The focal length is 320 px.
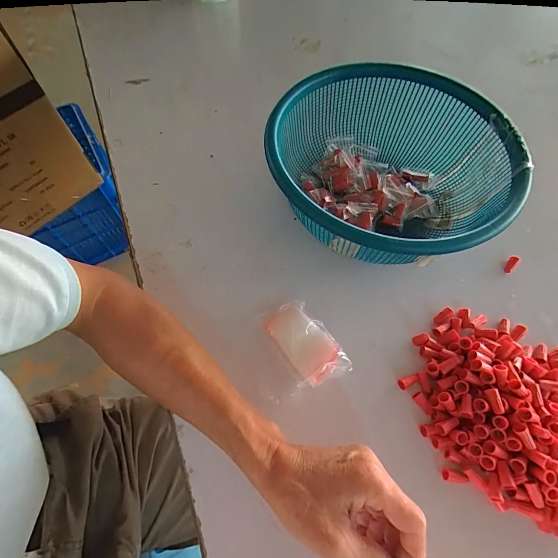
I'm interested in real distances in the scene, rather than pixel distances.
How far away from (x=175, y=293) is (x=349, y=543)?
0.289 m

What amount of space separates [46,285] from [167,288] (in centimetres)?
14.0

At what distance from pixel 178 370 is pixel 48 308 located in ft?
0.379

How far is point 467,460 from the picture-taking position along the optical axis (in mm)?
305

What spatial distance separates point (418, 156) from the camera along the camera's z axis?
0.484 meters

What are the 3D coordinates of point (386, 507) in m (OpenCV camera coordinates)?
(0.078, 0.165, 0.231)

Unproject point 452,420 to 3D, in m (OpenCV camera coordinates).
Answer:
(0.171, 0.139, 0.316)

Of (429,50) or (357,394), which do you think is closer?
(357,394)

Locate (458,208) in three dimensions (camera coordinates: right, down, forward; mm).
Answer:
(244, -95, 436)

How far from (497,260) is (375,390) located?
0.244 metres

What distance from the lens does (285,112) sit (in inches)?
16.04

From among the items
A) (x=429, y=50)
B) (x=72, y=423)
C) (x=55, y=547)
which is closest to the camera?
(x=55, y=547)

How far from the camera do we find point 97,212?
1.150m

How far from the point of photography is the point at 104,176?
1.042 metres

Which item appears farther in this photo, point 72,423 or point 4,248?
point 72,423

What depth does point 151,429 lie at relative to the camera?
1.435ft

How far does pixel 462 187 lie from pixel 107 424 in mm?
582

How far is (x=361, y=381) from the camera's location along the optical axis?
13.21 inches

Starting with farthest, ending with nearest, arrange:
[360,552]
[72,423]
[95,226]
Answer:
[95,226], [72,423], [360,552]

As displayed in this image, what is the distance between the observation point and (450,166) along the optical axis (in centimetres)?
46.2

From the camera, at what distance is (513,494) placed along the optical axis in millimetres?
295

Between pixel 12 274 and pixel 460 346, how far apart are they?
1.357ft

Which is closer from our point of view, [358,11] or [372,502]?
[372,502]
